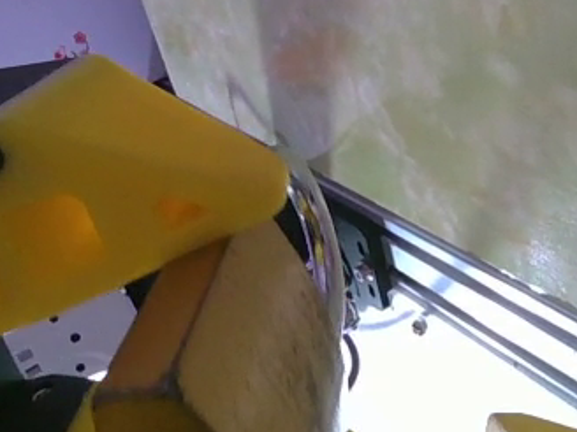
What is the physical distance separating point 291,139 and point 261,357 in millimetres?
403

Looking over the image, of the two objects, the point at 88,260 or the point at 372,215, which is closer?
the point at 88,260

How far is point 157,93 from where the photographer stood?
0.099 metres

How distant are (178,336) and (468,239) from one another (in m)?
0.292

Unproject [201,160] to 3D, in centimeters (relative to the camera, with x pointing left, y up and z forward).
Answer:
(1.1, 0.7, 8.5)

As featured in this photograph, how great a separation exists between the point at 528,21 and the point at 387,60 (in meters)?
0.097

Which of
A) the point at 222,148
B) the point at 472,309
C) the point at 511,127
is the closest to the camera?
the point at 222,148

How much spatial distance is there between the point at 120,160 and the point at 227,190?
13mm

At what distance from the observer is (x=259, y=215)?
8.8 centimetres

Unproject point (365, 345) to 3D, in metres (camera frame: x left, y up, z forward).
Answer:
(-0.060, -0.101, 0.539)

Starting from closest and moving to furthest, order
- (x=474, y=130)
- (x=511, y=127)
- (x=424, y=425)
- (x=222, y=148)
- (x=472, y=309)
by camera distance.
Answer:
(x=222, y=148) → (x=511, y=127) → (x=474, y=130) → (x=472, y=309) → (x=424, y=425)

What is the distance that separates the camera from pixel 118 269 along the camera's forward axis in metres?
0.085

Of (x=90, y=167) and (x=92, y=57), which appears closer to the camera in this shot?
(x=90, y=167)

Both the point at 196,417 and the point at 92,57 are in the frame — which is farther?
the point at 92,57

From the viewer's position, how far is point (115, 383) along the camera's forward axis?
0.224 ft

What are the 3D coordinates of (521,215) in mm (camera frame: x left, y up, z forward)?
(-103, 0, 299)

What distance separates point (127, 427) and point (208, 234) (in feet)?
0.086

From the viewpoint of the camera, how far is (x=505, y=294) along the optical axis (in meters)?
0.342

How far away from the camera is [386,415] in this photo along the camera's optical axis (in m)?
0.589

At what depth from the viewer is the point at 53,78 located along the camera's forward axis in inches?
3.66

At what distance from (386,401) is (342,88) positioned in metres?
0.298

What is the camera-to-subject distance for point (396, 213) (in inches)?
15.70

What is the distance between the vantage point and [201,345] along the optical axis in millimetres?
73
